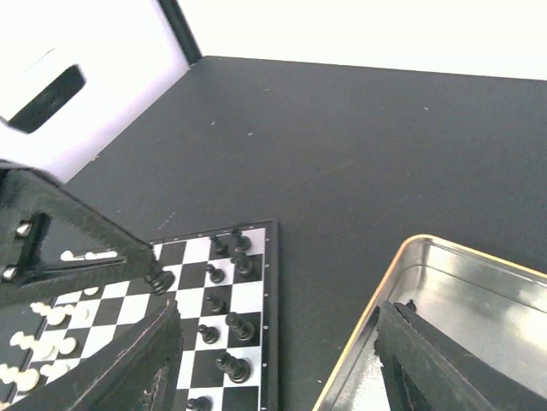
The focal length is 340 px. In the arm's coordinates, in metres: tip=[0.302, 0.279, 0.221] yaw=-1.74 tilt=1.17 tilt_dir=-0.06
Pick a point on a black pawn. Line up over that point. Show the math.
Black pawn: at (236, 367)
Spot straight below the gripper: below the image
Error right in the image ≈ -0.081 m
Error up in the image ≈ 0.037 m
Image right, in the arm's axes = (cos(yaw), sin(yaw)) = (cos(-1.74), sin(-1.74)) = (-0.168, -0.986)
Image up, in the arm's axes = (-sin(yaw), cos(yaw)) = (0.986, -0.168)
Move = error right × image right + error up × image up = -0.081 × (-0.168, -0.986) + 0.037 × (0.986, -0.168) = (0.050, 0.074) m
Target = tip + move = (0.302, 0.279) + (0.050, 0.074) = (0.352, 0.353) m
Distance to move = √(0.050² + 0.074²) = 0.089 m
Lined up already (within 0.02 m)? 0.089 ≥ 0.02, so no
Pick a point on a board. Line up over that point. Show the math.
Board: at (122, 303)
Spot straight below the gripper: below the image
Error right in the image ≈ -0.228 m
Error up in the image ≈ 0.115 m
Image right, in the arm's axes = (cos(yaw), sin(yaw)) = (cos(-1.74), sin(-1.74)) = (-0.168, -0.986)
Image up, in the arm's axes = (-sin(yaw), cos(yaw)) = (0.986, -0.168)
Move = error right × image right + error up × image up = -0.228 × (-0.168, -0.986) + 0.115 × (0.986, -0.168) = (0.152, 0.205) m
Target = tip + move = (0.302, 0.279) + (0.152, 0.205) = (0.454, 0.484) m
Distance to move = √(0.152² + 0.205²) = 0.255 m
Lined up already (within 0.02 m)? 0.255 ≥ 0.02, so no
